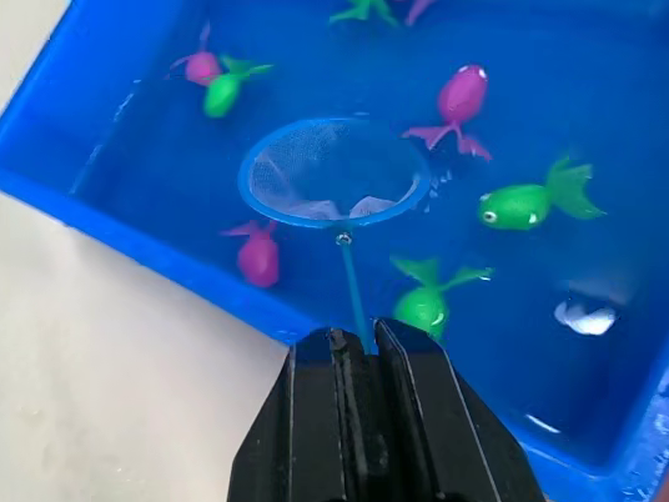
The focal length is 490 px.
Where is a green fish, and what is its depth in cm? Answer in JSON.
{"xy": [517, 206], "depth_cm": 16.9}
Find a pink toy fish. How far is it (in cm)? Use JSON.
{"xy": [258, 256], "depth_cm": 20.2}
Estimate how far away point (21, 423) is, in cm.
26.2
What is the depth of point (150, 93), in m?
0.269
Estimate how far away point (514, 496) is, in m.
0.056
